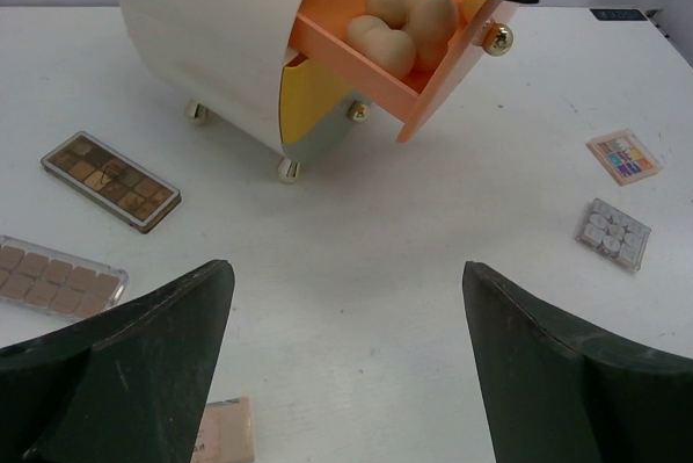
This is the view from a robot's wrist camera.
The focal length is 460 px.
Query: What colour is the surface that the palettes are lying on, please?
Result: White
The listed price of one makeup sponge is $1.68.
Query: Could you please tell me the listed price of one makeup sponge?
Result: The listed price of one makeup sponge is $1.68.
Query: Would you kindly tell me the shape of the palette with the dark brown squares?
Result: A rectangle
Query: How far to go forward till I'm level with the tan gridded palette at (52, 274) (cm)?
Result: Around 12.0 centimetres
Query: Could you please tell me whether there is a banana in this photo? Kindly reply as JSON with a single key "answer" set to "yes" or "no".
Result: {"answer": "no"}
